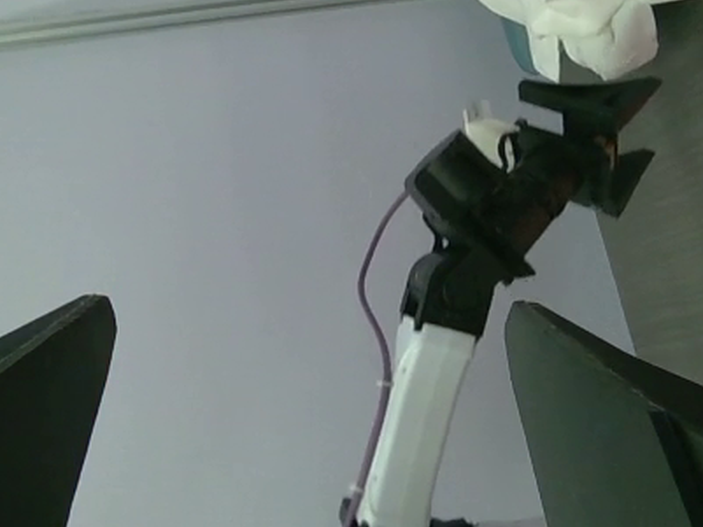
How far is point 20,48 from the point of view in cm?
91.5

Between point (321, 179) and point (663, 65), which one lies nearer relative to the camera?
point (663, 65)

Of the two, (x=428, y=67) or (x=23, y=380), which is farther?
(x=428, y=67)

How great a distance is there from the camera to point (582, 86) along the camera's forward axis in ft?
1.989

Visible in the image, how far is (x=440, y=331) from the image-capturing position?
1.882ft

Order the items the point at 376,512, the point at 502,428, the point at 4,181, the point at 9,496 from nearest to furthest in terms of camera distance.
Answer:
the point at 9,496
the point at 376,512
the point at 4,181
the point at 502,428

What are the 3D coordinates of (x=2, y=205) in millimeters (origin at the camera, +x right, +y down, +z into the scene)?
(-462, -76, 881)

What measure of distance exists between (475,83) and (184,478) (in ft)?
2.266

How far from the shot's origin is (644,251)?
2.893 feet

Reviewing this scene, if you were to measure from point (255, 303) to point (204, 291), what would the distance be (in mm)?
70

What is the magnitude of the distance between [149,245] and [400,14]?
51.1cm

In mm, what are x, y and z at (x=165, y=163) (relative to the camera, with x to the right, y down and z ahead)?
(-258, -139, 933)

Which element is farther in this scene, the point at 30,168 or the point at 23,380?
the point at 30,168

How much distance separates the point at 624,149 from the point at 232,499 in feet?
2.182

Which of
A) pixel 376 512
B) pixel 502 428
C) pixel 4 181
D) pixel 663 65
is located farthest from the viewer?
pixel 502 428

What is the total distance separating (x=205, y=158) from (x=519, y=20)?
18.35 inches

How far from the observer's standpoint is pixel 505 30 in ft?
3.405

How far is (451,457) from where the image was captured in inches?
37.04

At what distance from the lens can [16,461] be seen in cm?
10.3

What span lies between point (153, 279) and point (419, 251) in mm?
368

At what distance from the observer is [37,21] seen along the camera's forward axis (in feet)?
2.950

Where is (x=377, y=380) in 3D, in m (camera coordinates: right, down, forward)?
(0.034, 0.156, 0.938)

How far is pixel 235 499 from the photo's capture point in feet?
2.884
